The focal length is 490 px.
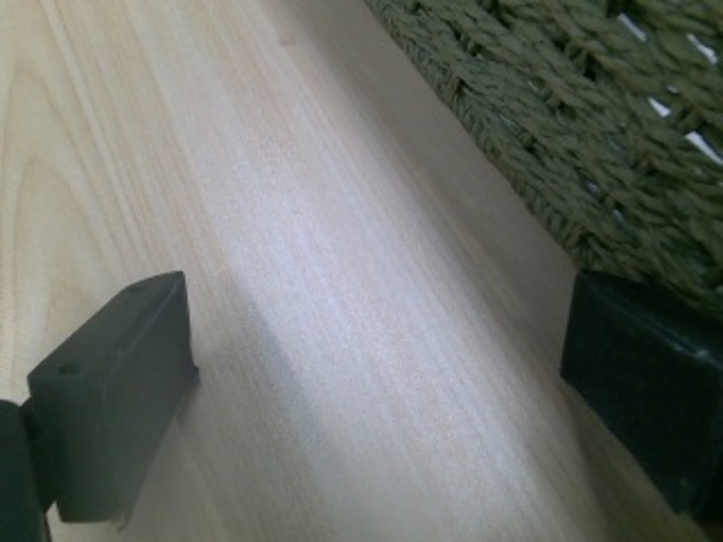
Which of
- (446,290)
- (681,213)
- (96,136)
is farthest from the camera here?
(96,136)

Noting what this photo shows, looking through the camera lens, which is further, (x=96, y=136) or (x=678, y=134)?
(x=96, y=136)

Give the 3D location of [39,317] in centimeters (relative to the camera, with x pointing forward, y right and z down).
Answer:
(10.5, -7.2, 1.0)

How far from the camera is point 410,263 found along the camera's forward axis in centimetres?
11.4

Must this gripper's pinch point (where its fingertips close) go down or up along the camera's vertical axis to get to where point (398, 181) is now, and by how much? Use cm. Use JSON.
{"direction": "up", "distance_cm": 2.9}

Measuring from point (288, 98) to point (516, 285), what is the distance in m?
0.082

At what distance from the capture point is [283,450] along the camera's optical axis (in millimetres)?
94

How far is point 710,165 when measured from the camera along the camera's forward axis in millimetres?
77

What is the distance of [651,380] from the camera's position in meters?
0.071

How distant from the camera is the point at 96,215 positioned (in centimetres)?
11.8

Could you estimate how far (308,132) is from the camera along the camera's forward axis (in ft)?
0.438

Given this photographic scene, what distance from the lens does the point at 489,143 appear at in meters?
0.127

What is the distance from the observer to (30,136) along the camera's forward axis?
0.131 metres

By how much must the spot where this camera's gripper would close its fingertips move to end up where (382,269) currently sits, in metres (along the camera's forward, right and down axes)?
(0.001, 0.002, -0.007)

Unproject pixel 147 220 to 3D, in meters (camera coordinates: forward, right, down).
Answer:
(0.118, -0.053, -0.013)

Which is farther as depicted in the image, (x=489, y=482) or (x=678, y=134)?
(x=489, y=482)

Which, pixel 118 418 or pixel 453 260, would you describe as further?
pixel 453 260

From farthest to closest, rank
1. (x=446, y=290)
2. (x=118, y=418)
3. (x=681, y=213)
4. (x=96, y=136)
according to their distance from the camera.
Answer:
1. (x=96, y=136)
2. (x=446, y=290)
3. (x=681, y=213)
4. (x=118, y=418)

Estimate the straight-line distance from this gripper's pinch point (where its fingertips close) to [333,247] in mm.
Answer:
15

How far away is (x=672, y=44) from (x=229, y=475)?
4.08 inches

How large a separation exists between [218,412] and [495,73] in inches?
3.81

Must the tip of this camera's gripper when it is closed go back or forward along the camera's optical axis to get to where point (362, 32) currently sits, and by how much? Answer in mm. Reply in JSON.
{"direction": "forward", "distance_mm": 41}

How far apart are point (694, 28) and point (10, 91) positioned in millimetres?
167

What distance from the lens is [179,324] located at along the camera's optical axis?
3.29 inches

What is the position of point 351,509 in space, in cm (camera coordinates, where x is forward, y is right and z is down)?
(8.9, -0.2, 4.3)

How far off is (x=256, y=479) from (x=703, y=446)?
7.0cm
